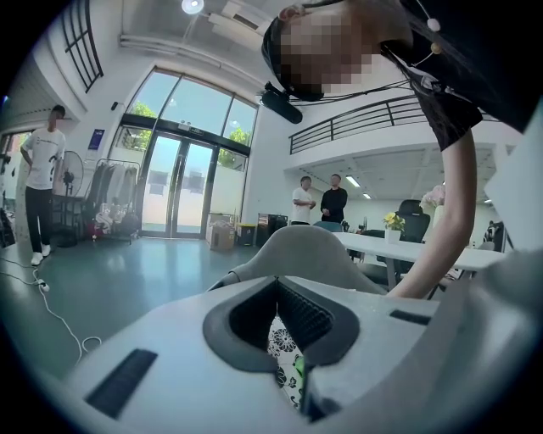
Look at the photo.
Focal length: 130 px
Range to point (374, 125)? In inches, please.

79.7

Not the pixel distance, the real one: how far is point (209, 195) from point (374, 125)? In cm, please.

417.2

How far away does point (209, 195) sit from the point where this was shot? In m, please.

2.958

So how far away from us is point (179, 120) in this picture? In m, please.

2.283

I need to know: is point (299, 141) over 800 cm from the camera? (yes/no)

No.

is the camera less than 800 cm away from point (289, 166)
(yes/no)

Yes.

